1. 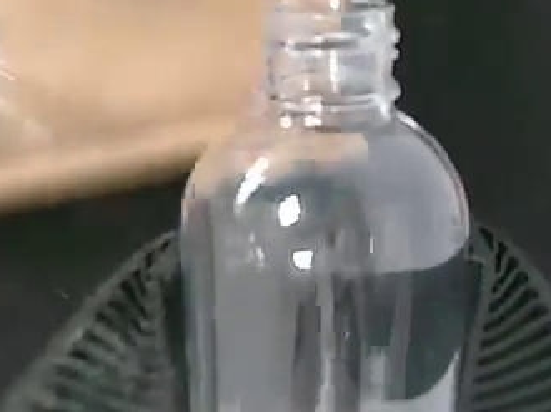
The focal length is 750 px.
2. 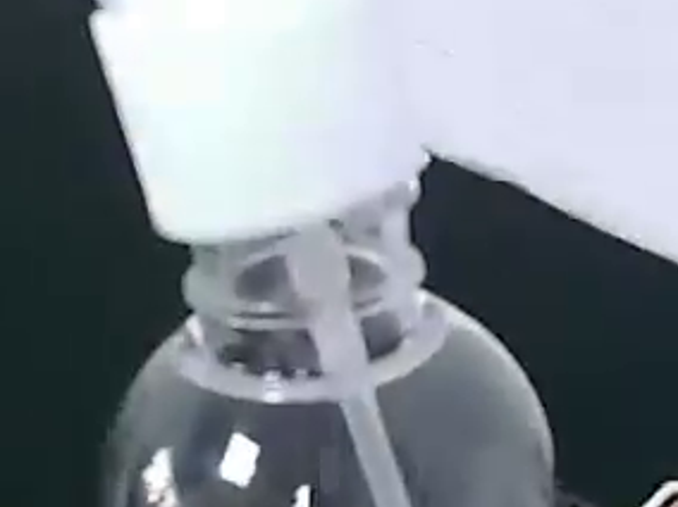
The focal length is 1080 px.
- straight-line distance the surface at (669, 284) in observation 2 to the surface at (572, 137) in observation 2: 7 centimetres
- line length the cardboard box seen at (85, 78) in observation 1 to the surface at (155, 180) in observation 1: 4 centimetres
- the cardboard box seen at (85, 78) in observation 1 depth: 27 centimetres
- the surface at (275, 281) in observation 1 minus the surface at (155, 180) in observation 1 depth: -16 centimetres
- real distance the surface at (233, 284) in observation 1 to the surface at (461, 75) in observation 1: 21 centimetres
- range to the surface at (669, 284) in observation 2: 37 centimetres
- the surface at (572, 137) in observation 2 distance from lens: 42 centimetres
